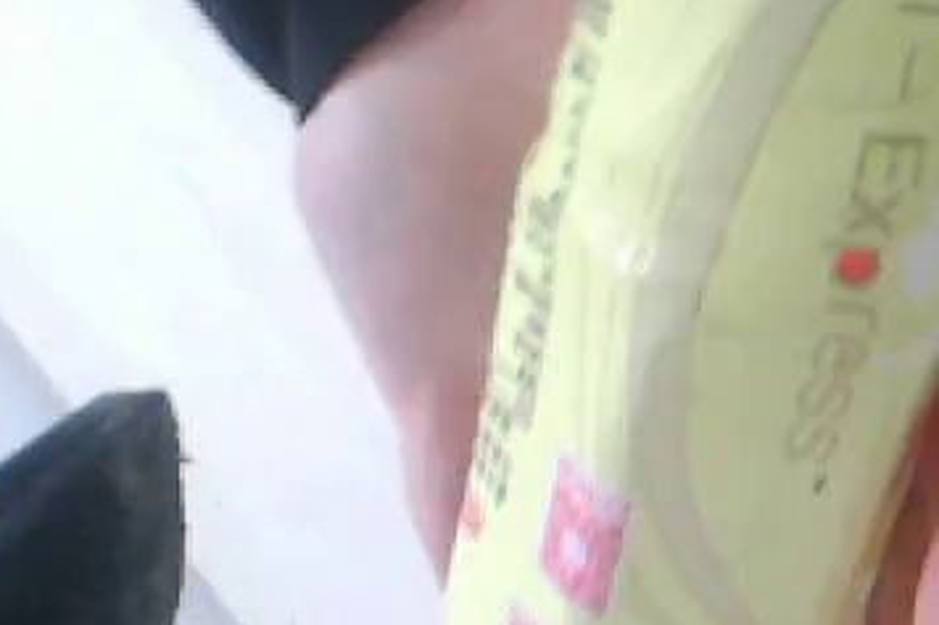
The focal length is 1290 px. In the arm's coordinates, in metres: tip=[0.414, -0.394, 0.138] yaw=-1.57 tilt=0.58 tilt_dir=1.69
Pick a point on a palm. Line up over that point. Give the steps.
Palm: at (418, 236)
Spot straight below the gripper: (759, 343)
Error right in the image ≈ -0.071 m
Error up in the image ≈ -0.019 m (as if seen from straight overhead; perspective puts the point's pixel above the landing spot)
Image right, in the arm's axes = (cos(yaw), sin(yaw)) = (cos(-1.57), sin(-1.57)) = (0.001, -1.000)
Image up, in the arm's axes = (-sin(yaw), cos(yaw)) = (1.000, 0.001)
Move = error right * image right + error up * image up = -0.071 * (0.001, -1.000) + (-0.019) * (1.000, 0.001) = (-0.019, 0.071) m
New position = tip + move = (0.414, -0.394) + (-0.019, 0.071) = (0.395, -0.323) m
Length of the move = sqrt((-0.019)^2 + 0.071^2) = 0.073 m
Lined up already (within 0.02 m)? 0.073 >= 0.02, so no
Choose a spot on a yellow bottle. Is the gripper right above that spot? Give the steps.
Yellow bottle: at (784, 259)
Spot straight below the gripper: (759, 343)
Error right in the image ≈ 0.002 m
Error up in the image ≈ 0.011 m
Image right, in the arm's axes = (cos(yaw), sin(yaw)) = (cos(-1.57), sin(-1.57)) = (0.001, -1.000)
Image up, in the arm's axes = (-sin(yaw), cos(yaw)) = (1.000, 0.001)
Move = error right * image right + error up * image up = 0.002 * (0.001, -1.000) + 0.011 * (1.000, 0.001) = (0.011, -0.002) m
New position = tip + move = (0.414, -0.394) + (0.011, -0.002) = (0.425, -0.396) m
Length of the move = sqrt(0.011^2 + (-0.002)^2) = 0.011 m
Lined up (within 0.02 m)? 0.011 < 0.02, so yes
